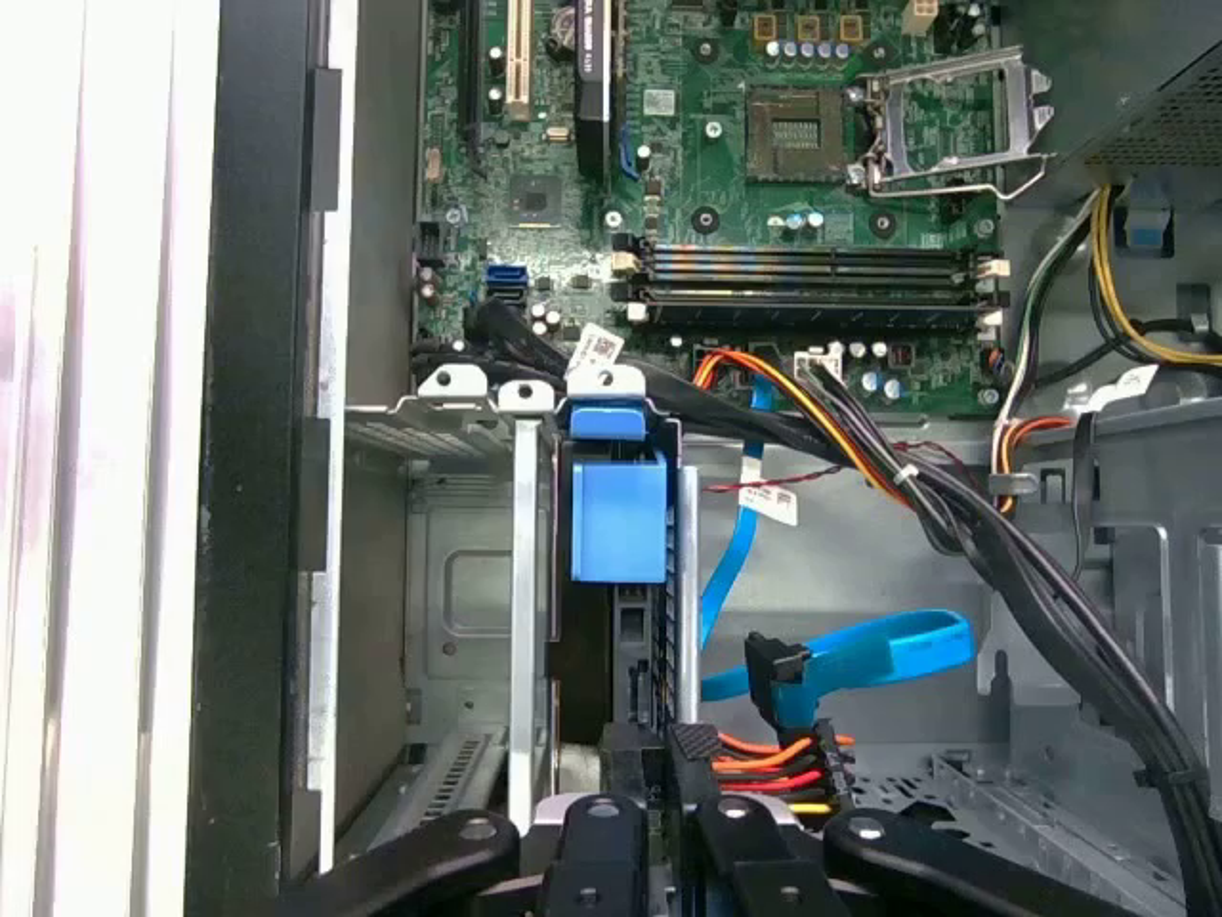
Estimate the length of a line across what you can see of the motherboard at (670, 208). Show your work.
Physical span ≈ 24.1 cm
Opposite edges: (421, 208), (997, 208)
Span in the image = 997 - 421 = 576 px
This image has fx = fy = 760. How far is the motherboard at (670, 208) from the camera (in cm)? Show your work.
Distance = focal length · physical span / span in the image = 760 · 24.1 / 576 = 31.8 cm
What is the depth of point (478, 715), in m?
0.316
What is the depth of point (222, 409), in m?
0.151
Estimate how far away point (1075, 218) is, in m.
0.325
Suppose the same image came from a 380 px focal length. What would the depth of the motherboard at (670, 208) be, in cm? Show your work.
Distance = focal length · physical span / span in the image = 380 · 24.1 / 576 = 15.9 cm
